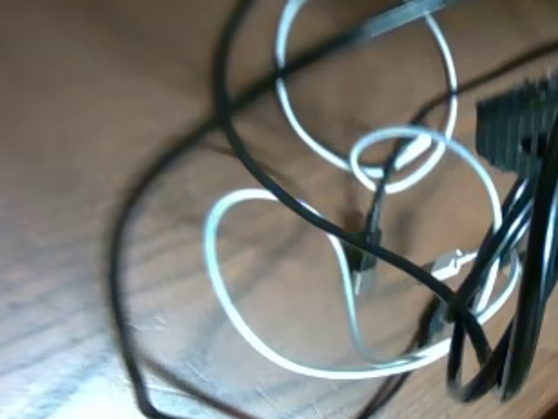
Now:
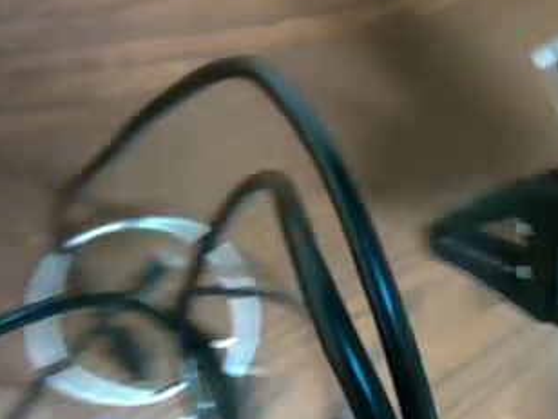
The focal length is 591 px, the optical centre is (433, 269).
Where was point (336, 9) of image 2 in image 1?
out of view
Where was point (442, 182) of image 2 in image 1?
[511, 8]
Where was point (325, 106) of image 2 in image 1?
out of view
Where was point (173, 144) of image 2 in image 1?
out of view
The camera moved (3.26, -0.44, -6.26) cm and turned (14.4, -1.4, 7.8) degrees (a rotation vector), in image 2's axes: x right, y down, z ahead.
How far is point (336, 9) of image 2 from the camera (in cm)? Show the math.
In image 1: out of view, so can't triangulate
Estimated depth ≈ 41.2 cm
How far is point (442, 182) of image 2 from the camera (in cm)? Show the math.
In image 1: (511, 8)
Lens distortion: small
With the camera's turn undone = (511, 8) rotated by (-14.4, 1.4, -7.8) degrees = (495, 162)
Disparity in x = 495 - 442 = 53 px
Pixels from centre = 495 - 433 = 62 px
Depth = (focal length · move right - pixels from centre · move ahead) / disparity = (591 · 3.26 - 62 · (-6.26)) / 53 = (1926.66 - (-388.12)) / 53 = 2314.78 / 53 = 43.7 cm
